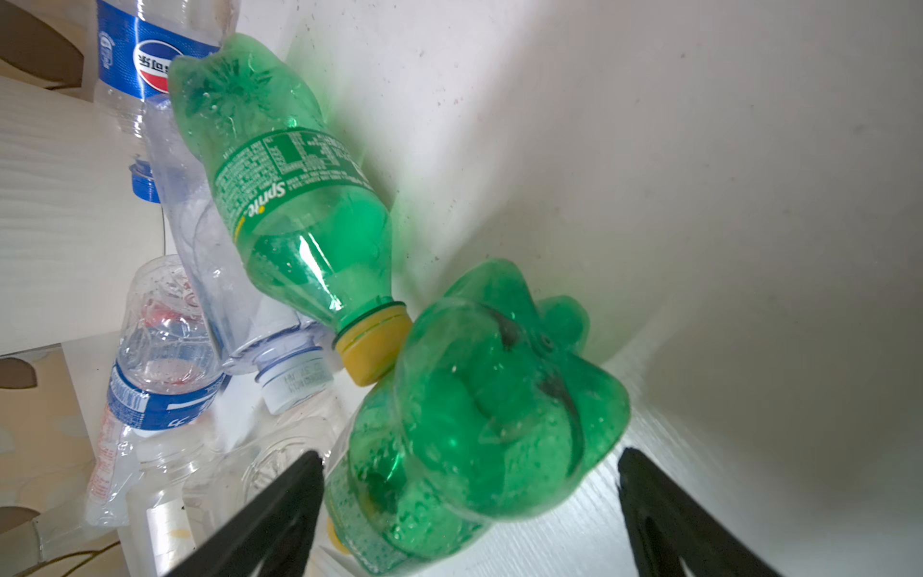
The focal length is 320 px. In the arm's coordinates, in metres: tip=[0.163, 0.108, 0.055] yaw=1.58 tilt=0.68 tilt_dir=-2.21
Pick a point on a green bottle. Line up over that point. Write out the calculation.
Green bottle: at (303, 211)
Going straight down, the gripper lands at: (528, 404)
Gap right in the image ≈ -0.066 m
Gap up in the image ≈ 0.073 m
Image right, in the arm's axes = (cos(yaw), sin(yaw)) = (cos(1.58), sin(1.58)) = (-0.009, 1.000)
Image up, in the arm's axes = (-sin(yaw), cos(yaw)) = (-1.000, -0.009)
Move = gap right × image right + gap up × image up = -0.066 × (-0.009, 1.000) + 0.073 × (-1.000, -0.009) = (-0.072, -0.067) m
New position = tip + move = (0.163, 0.108) + (-0.072, -0.067) = (0.091, 0.041) m
Distance to move = √((-0.072)² + (-0.067)²) = 0.098 m
Lined up before the move (within 0.02 m)? 0.098 ≥ 0.02, so no
